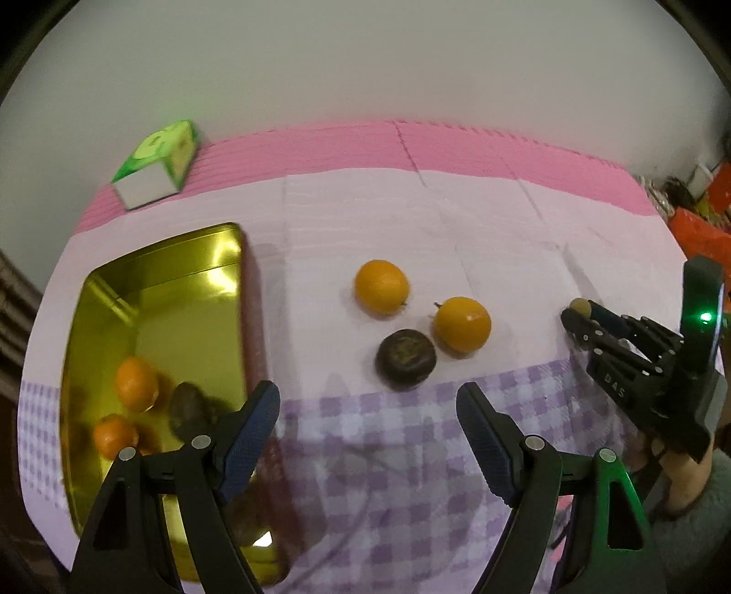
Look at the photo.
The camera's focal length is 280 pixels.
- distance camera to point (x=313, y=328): 19.8 centimetres.
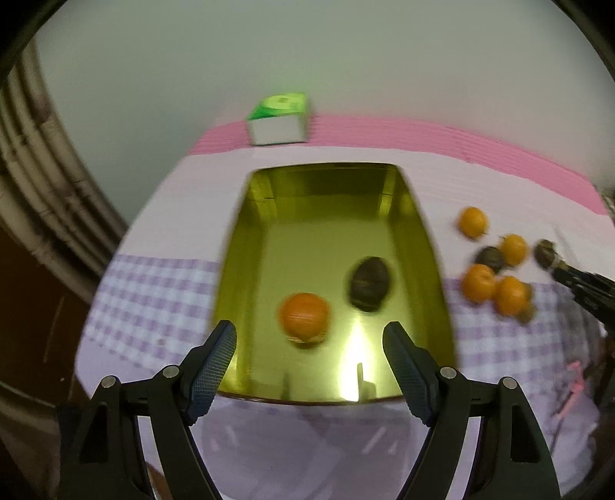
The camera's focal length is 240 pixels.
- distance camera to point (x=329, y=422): 15.2 centimetres.
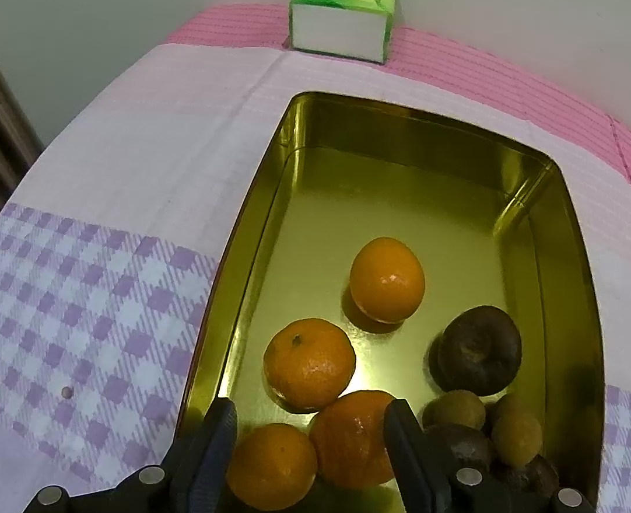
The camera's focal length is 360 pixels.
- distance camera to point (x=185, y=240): 19.6 centimetres.
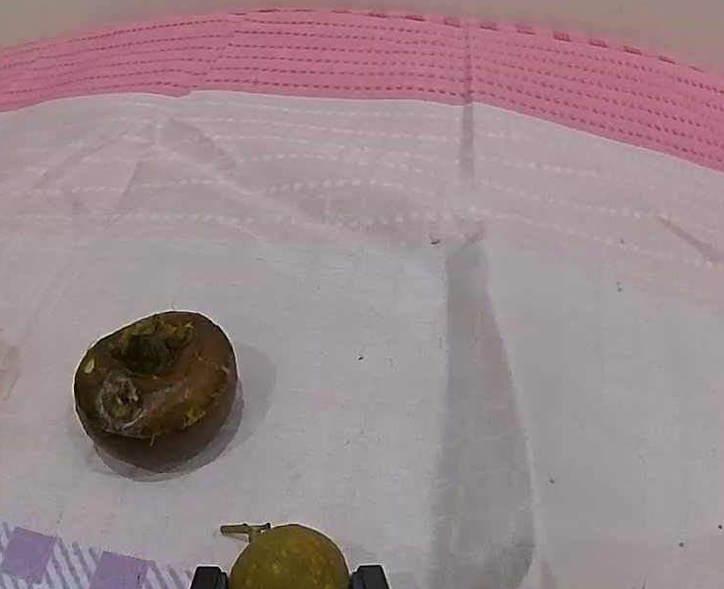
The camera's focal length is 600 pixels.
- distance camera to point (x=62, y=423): 14.8 centimetres.
